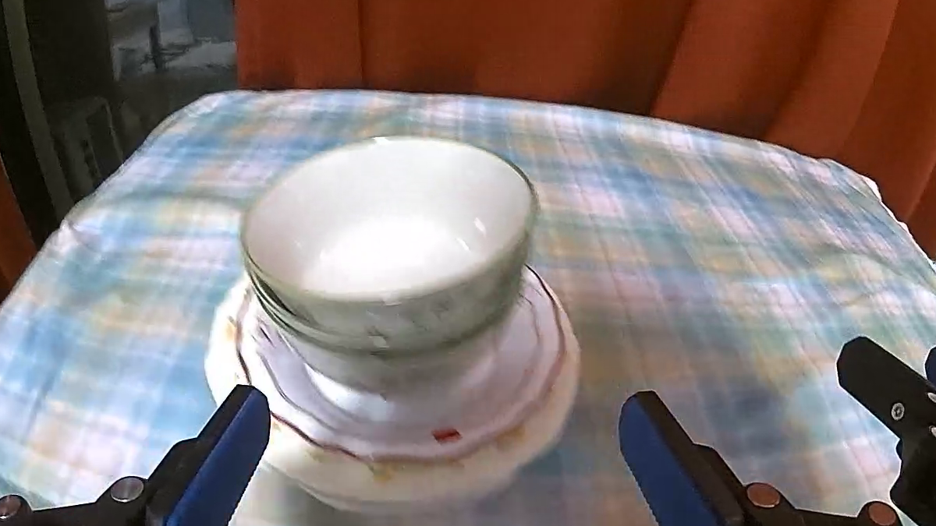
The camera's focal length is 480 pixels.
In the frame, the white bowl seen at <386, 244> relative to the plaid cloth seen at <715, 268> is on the left.
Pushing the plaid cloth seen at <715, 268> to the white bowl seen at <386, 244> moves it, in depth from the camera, closer
